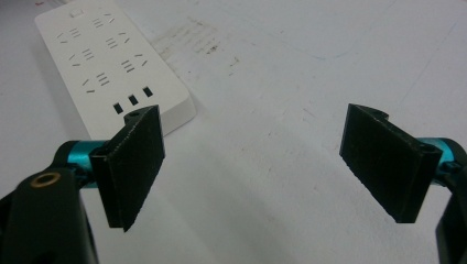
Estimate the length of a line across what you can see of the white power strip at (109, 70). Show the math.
True span ≈ 8.5 cm
Endpoints: (68, 91), (154, 50)
Span in the image = √((154 - 68)² + (91 - 50)²) = 95 px
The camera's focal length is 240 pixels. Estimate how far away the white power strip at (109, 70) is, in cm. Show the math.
Distance from the camera = focal length · true span / span in the image = 240 · 8.5 / 95 = 21.5 cm
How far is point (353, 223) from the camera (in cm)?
17.2
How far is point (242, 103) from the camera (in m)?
0.231
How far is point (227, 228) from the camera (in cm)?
17.5
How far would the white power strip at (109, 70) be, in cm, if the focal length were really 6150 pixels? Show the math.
Distance from the camera = focal length · true span / span in the image = 6150 · 8.5 / 95 = 550.3 cm
